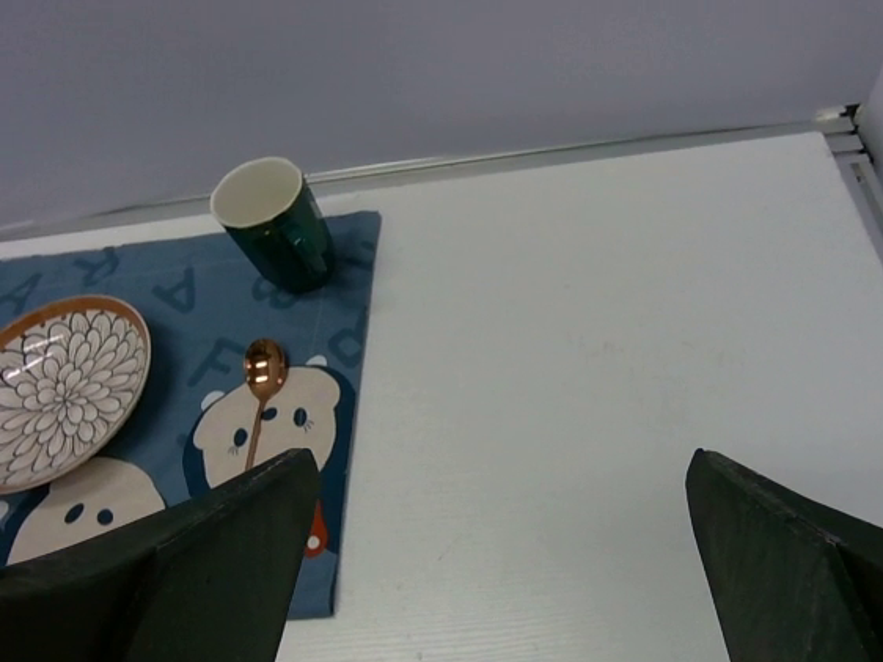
Right or left: which way to slide the gripper toward the cup at (275, 224)? Reply in plain English. Aligning the TCP with the cup at (275, 224) requires a shift to the left.
How much reach is still needed along the approach axis to get level with the cup at (275, 224)? Reply in plain English. Depth-wise, along the approach, the cup at (275, 224) lies in front of the fingers by 13.8 inches.
